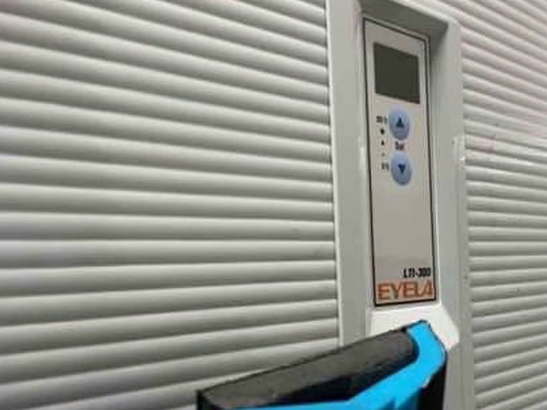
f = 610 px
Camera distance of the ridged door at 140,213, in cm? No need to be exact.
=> Roughly 17 centimetres.
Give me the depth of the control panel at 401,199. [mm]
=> Somewhere near 248 millimetres.
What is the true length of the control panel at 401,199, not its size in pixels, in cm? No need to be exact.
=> Roughly 11 centimetres.
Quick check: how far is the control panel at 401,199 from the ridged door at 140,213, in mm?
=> About 111 millimetres, straight-line.
